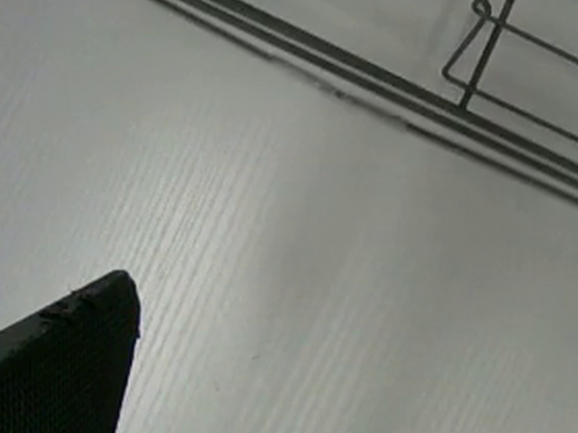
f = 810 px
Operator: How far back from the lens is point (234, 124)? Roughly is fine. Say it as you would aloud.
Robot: thirty-five centimetres
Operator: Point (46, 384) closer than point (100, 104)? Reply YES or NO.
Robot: YES
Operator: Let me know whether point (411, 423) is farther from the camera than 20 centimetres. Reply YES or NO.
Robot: YES
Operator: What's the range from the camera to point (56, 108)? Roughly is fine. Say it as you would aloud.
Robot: thirty-five centimetres
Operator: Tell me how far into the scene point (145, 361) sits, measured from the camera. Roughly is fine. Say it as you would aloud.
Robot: thirty-five centimetres
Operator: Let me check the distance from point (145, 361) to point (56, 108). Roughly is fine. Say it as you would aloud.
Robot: eleven centimetres
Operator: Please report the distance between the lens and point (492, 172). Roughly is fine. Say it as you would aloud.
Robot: thirty-five centimetres
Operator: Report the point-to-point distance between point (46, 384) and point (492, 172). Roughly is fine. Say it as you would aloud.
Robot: twenty-seven centimetres
